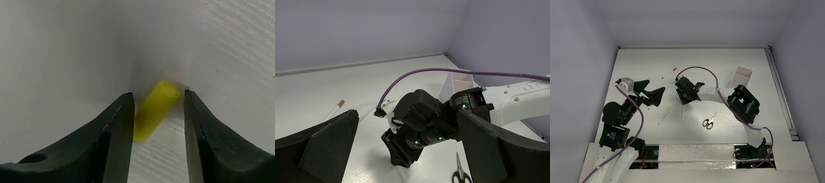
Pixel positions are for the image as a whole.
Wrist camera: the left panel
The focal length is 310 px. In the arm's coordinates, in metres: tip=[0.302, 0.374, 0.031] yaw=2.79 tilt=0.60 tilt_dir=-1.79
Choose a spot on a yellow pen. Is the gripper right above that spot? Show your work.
Yellow pen: at (152, 113)
Going straight down, the gripper lands at: (158, 97)
Error right in the image ~ -0.004 m
Error up in the image ~ -0.008 m
Image right, in the arm's axes = (cos(yaw), sin(yaw)) = (cos(2.79), sin(2.79)) = (-0.939, 0.344)
Image up, in the arm's axes = (-sin(yaw), cos(yaw)) = (-0.344, -0.939)
Move = error right * image right + error up * image up = -0.004 * (-0.939, 0.344) + (-0.008) * (-0.344, -0.939) = (0.007, 0.006) m
Goal = tip + move = (0.302, 0.374) + (0.007, 0.006) = (0.309, 0.380) m
Distance to move = sqrt(0.007**2 + 0.006**2) = 0.009 m
Lined up (within 0.02 m)? 0.009 < 0.02, so yes
